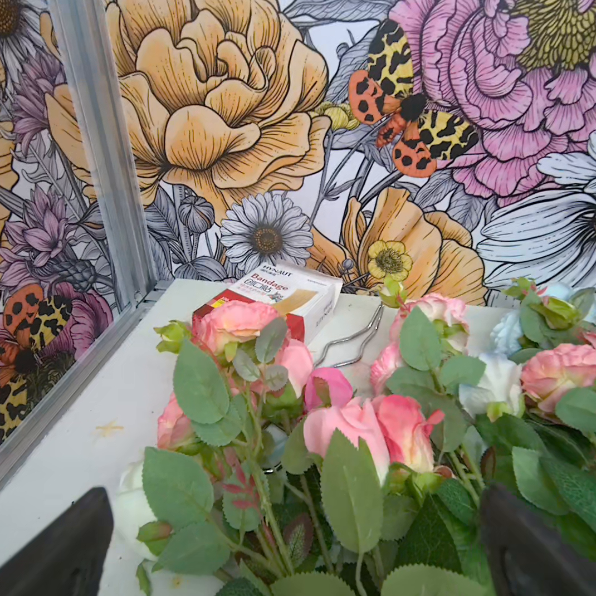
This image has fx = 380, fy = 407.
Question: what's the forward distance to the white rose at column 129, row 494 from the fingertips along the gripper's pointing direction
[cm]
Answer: 9.3 cm

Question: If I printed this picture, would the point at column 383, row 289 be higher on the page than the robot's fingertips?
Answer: Yes

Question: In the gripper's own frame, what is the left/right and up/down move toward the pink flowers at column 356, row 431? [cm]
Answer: 3.4 cm to the right, then 8.3 cm down

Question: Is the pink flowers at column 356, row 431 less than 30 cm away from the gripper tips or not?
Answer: Yes

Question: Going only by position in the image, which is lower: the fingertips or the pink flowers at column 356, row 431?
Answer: The fingertips

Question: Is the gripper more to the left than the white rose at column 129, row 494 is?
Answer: No

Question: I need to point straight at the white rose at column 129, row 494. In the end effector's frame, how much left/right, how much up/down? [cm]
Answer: 10.6 cm to the left, then 11.8 cm down

